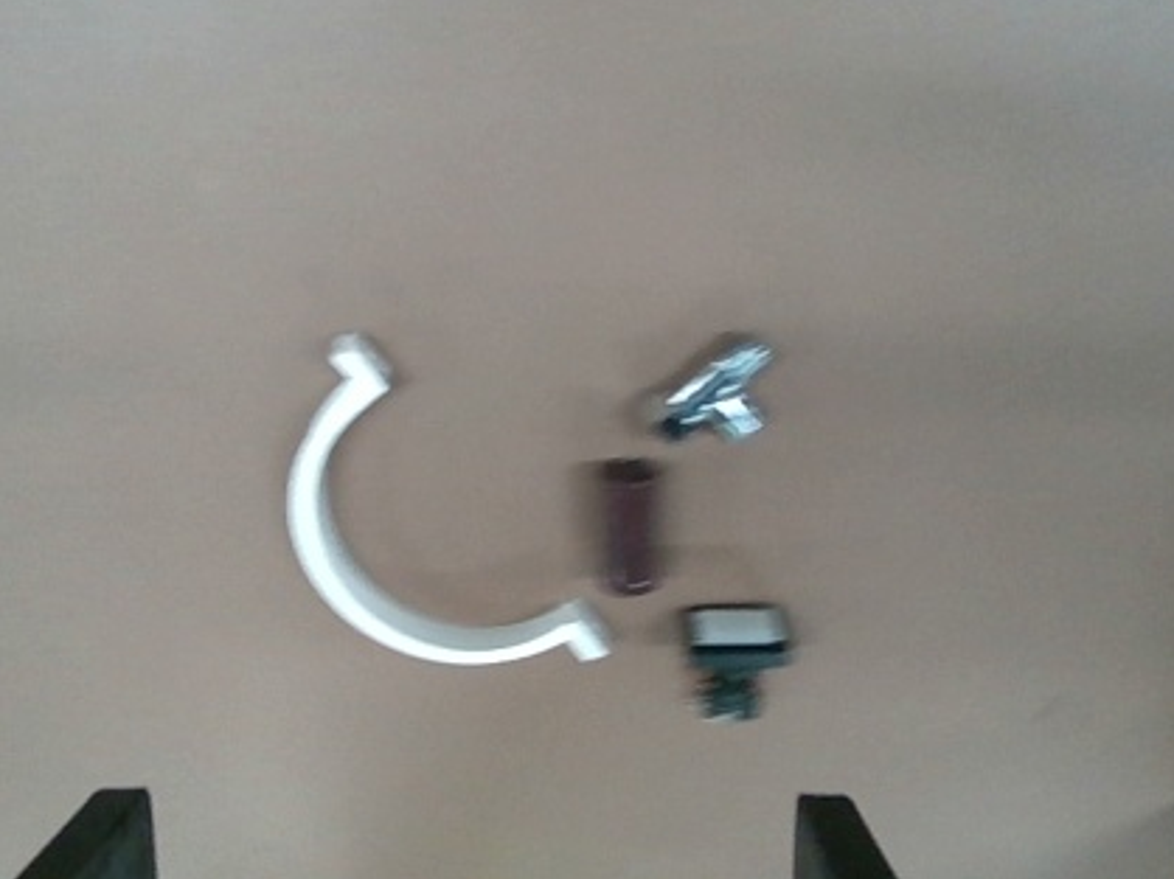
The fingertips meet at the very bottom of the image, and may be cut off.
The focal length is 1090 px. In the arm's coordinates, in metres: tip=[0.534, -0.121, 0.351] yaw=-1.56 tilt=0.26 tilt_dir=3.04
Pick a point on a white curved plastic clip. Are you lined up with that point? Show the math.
White curved plastic clip: at (380, 616)
Where the gripper would land: (540, 314)
Offset right in the picture ≈ -0.082 m
Offset up in the picture ≈ -0.151 m
Picture right, in the arm's axes = (cos(yaw), sin(yaw)) = (cos(-1.56), sin(-1.56)) = (0.011, -1.000)
Picture up, in the arm's axes = (-sin(yaw), cos(yaw)) = (1.000, 0.011)
Move = offset right × picture right + offset up × picture up = -0.082 × (0.011, -1.000) + (-0.151) × (1.000, 0.011) = (-0.152, 0.080) m
Goal = tip + move = (0.534, -0.121) + (-0.152, 0.080) = (0.382, -0.041) m
Distance to move = √((-0.152)² + 0.080²) = 0.172 m
Lined up (within 0.02 m)? 0.172 ≥ 0.02, so no
